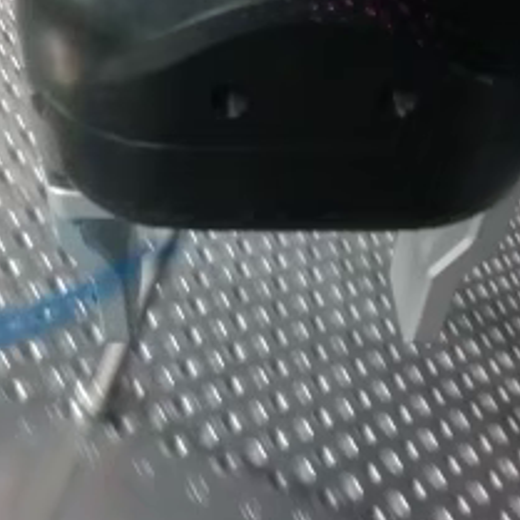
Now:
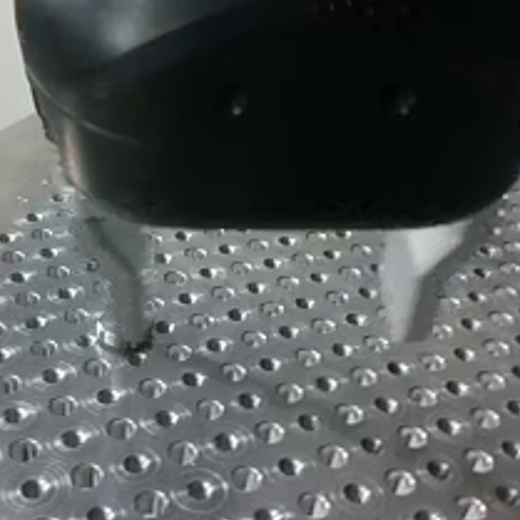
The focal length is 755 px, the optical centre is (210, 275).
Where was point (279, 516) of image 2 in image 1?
out of view
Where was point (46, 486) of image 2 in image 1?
out of view
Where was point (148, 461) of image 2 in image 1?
out of view
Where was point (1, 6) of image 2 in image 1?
out of view
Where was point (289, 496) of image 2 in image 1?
out of view
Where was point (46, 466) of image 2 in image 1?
out of view
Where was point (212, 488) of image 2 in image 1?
out of view
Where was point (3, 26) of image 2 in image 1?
out of view
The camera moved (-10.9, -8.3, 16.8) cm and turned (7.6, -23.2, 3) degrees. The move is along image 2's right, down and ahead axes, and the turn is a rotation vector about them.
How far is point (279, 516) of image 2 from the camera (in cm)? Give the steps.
In image 1: out of view, so can't triangulate
Depth by eye ~ 20.6 cm
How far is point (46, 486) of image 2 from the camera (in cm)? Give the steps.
In image 1: out of view, so can't triangulate
Depth by eye ~ 20.7 cm
